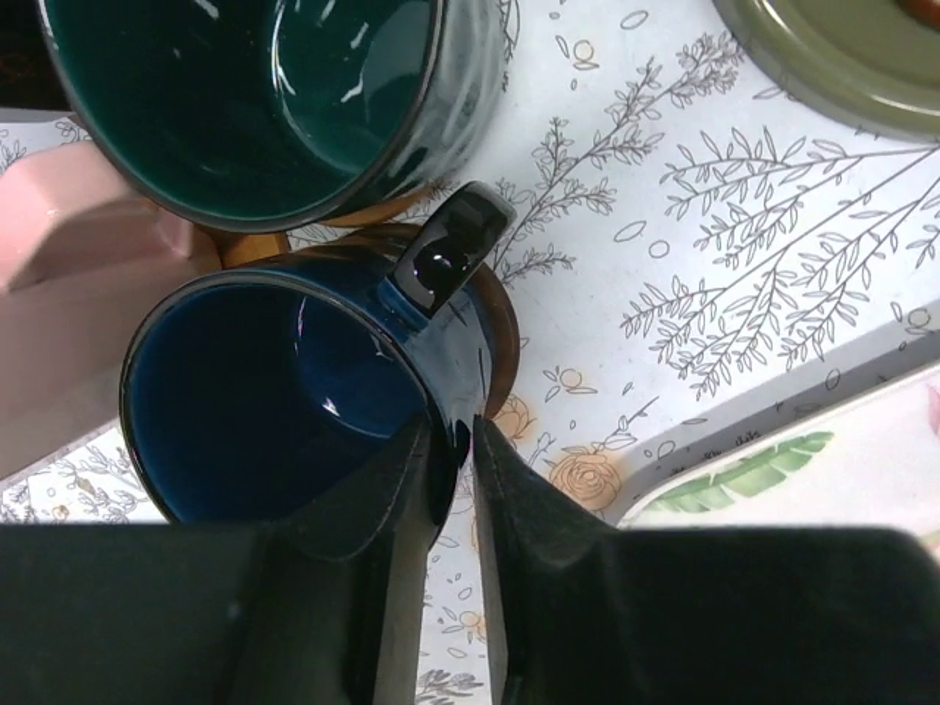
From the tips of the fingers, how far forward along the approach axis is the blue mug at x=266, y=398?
around 1.2 inches
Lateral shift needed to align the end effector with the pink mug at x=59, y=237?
3.4 inches to the left
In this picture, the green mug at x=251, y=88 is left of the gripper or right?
left
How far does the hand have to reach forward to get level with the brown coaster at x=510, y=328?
around 2.3 inches
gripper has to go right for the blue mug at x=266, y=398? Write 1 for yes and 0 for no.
0
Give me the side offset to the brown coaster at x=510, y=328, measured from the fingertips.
0.8 inches to the right
